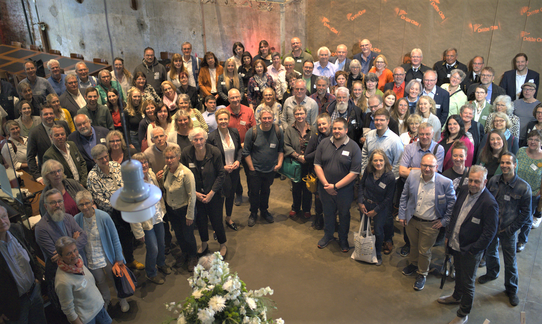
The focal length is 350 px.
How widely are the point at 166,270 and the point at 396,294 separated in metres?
2.70

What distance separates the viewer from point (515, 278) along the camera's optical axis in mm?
3787

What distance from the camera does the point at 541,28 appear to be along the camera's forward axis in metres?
6.43

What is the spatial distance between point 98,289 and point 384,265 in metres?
3.23

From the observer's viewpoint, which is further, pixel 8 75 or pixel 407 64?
pixel 8 75

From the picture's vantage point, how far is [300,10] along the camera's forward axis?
9883mm

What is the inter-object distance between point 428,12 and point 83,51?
9157 mm

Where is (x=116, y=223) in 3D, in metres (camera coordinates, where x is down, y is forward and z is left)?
(0.69, 3.96, 1.74)

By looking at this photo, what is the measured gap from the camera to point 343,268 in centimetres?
433

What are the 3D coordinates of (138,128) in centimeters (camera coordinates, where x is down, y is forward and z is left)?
(-51, 537, 202)

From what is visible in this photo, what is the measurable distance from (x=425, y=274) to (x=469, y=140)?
1.82 m

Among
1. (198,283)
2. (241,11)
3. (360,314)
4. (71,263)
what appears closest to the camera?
(198,283)

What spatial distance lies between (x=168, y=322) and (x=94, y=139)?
299cm

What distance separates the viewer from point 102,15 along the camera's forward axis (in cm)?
948

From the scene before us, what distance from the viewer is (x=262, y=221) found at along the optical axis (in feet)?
17.6

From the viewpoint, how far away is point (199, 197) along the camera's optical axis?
4.22 metres

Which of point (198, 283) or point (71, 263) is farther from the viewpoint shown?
point (71, 263)

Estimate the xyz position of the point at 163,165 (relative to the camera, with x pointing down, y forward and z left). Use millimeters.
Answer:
(42, 4461, 1366)

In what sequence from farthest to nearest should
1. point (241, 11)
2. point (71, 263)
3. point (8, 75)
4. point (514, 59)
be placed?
point (241, 11)
point (8, 75)
point (514, 59)
point (71, 263)

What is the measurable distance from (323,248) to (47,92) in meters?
5.25

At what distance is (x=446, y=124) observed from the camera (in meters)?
4.59

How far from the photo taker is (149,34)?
934 centimetres

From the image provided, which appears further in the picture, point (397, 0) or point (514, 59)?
point (397, 0)
